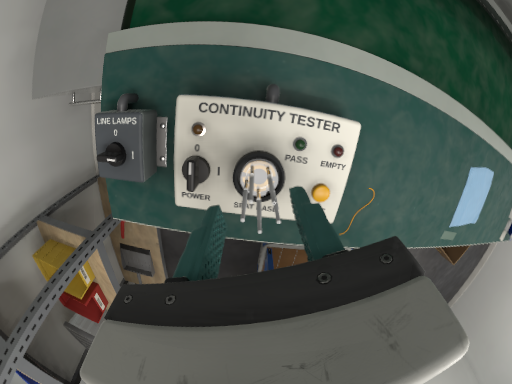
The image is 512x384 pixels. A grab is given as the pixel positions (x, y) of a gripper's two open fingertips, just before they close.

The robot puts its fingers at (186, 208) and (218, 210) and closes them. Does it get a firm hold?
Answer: No

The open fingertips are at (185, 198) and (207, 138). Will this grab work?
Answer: Yes

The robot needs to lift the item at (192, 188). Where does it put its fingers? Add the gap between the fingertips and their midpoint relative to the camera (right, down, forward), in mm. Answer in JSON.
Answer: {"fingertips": [[182, 169], [218, 171]], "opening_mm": 41, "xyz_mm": [-59, -23, 212]}

